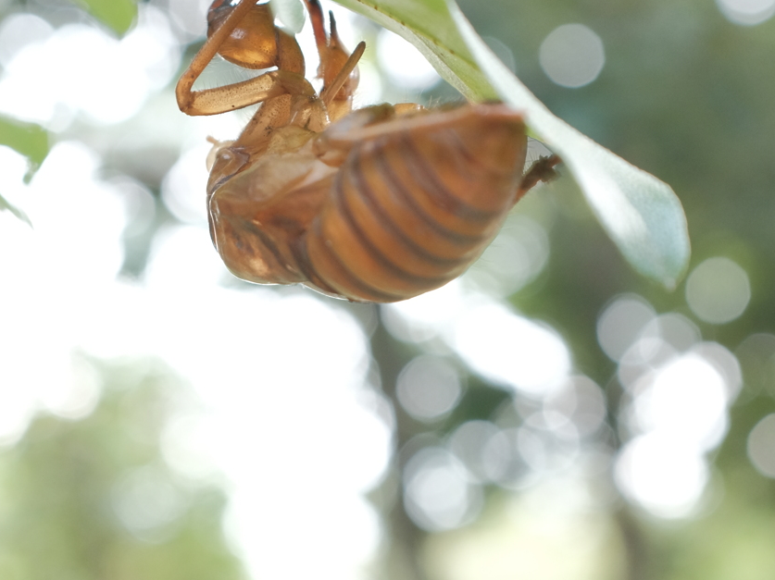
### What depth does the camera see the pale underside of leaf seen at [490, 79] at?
8 cm

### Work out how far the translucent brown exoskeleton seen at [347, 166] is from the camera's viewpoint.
10 cm

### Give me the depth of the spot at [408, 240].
10 cm

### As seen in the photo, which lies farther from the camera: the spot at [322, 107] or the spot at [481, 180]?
the spot at [322, 107]

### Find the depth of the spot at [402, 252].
10 cm

